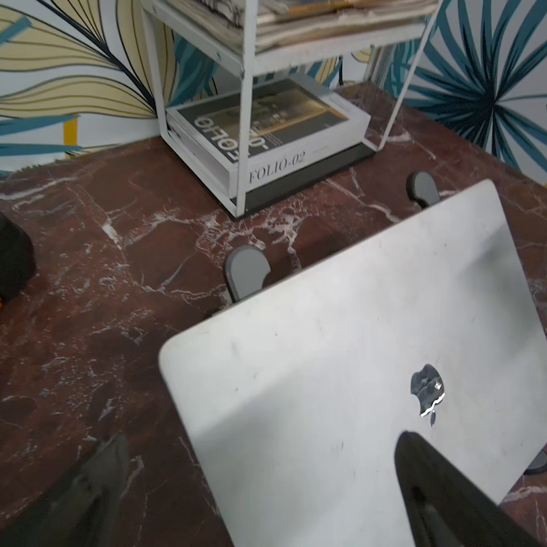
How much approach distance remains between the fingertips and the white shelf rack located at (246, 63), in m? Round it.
0.24 meters.

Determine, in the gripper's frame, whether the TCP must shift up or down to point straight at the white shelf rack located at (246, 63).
Go up.

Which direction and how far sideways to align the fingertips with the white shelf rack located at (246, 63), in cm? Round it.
Left by 1 centimeter.

